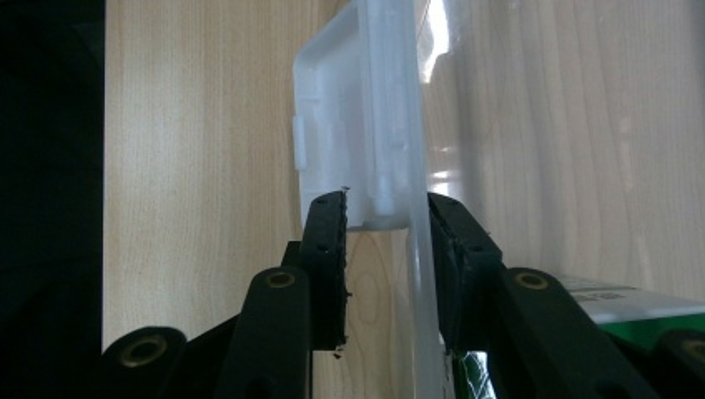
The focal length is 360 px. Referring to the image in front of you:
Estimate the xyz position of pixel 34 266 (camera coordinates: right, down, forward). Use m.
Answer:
(-0.178, 0.038, 0.201)

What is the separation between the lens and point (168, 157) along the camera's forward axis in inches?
7.23

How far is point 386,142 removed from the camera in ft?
0.240

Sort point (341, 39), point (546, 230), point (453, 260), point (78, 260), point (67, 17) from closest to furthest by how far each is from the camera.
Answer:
point (453, 260) < point (341, 39) < point (546, 230) < point (78, 260) < point (67, 17)

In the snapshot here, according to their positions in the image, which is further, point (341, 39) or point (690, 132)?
point (690, 132)

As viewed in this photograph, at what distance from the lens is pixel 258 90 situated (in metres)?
0.187

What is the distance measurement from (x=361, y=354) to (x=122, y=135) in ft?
0.538

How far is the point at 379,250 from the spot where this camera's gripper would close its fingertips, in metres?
0.070

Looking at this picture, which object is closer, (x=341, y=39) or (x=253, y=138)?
(x=341, y=39)

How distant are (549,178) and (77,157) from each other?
270mm

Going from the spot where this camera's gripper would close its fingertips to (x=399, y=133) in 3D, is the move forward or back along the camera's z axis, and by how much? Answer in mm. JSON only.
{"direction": "back", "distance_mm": 36}

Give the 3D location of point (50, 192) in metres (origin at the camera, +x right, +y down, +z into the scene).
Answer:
(-0.176, -0.004, 0.209)

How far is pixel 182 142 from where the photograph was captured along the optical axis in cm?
18.5

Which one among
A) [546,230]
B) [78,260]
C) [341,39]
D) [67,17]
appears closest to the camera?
[341,39]

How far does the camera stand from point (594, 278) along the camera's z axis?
6.96 inches

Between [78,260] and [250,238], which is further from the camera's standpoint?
[78,260]

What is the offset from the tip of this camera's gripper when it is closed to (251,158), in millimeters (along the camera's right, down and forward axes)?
(-60, -27, 71)

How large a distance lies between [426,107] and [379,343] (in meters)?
0.120

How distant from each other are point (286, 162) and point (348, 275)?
65 mm

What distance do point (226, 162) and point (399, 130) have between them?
130 millimetres

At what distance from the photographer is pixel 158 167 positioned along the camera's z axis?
0.601 ft

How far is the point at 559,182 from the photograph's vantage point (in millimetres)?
182

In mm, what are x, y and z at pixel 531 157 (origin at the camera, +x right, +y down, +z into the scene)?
(91, -21, 183)

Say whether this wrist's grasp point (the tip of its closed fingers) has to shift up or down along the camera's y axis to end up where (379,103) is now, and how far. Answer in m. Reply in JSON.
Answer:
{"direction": "up", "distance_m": 0.026}

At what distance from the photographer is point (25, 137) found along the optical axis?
0.693ft

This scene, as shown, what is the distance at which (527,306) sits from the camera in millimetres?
61
